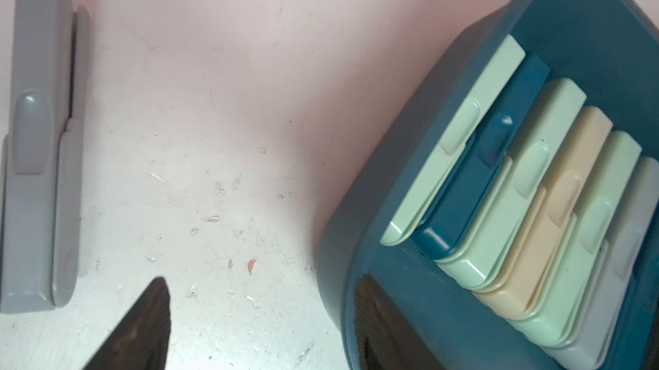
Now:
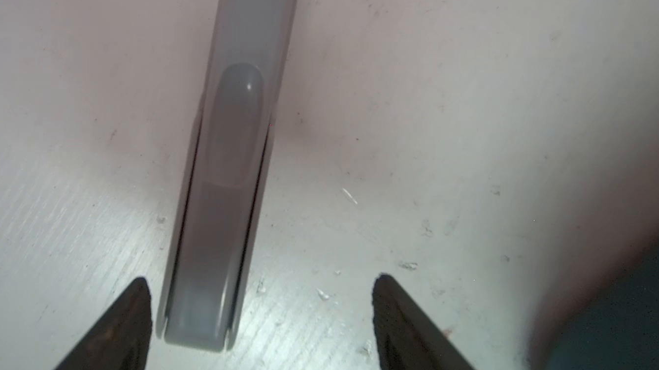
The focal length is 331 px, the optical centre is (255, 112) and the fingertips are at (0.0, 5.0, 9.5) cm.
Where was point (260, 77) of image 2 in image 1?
[43, 97]
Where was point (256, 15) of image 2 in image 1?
[35, 59]
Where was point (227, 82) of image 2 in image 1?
[21, 106]
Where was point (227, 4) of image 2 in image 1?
[13, 56]
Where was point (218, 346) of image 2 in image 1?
[49, 307]
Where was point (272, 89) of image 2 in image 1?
[58, 105]
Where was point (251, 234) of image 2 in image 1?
[64, 212]
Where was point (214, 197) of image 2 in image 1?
[24, 188]
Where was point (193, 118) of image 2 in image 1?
[4, 137]
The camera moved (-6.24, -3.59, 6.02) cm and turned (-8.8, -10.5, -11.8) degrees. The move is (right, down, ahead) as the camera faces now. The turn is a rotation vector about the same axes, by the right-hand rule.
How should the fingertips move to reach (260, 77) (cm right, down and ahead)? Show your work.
In image 1: (43, 97)
Lens distortion: small
Without the rotation = (43, 97) rotated by (8.8, 10.5, 11.8) degrees = (128, 15)
Shift in x = 128 - 260 = -132 px
Pixels from centre = 128 - 255 = -127 px
Depth = (focal length × move right - pixels from centre × move ahead) / shift = (331 × (-6.24) - (-127) × 6.02) / (-132) = (-2065.44 - (-764.54)) / (-132) = -1300.9 / (-132) = 9.9 cm
Right of the camera = (x - centre x) × depth / focal length = (260 - 255) × 9.9 / 331 = 0.1 cm
Down from the camera = (y - centre y) × depth / focal length = (77 - 112) × 9.9 / 331 = -1.0 cm
From the fingertips = (right, down, depth) - fingertips = (0.1, -1.0, 9.9) - (0.0, 5.0, 9.5) = (0.1, -6.0, 0.4) cm
Between the fingers? no
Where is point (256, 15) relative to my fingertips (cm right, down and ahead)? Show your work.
In image 1: (35, 59)
Lens distortion: small
Without the rotation = (35, 59) rotated by (8.8, 10.5, 11.8) degrees = (125, -23)
Shift in x = 125 - 256 = -131 px
Pixels from centre = 125 - 255 = -130 px
Depth = (focal length × move right - pixels from centre × move ahead) / shift = (331 × (-6.24) - (-130) × 6.02) / (-131) = (-2065.44 - (-782.6)) / (-131) = -1282.84 / (-131) = 9.8 cm
Right of the camera ≈ 0.0 cm
Down from the camera ≈ -2.7 cm
From the fingertips = (right, down, depth) - fingertips = (0.0, -2.7, 9.8) - (0.0, 5.0, 9.5) = (0.0, -7.7, 0.3) cm
Between the fingers? no
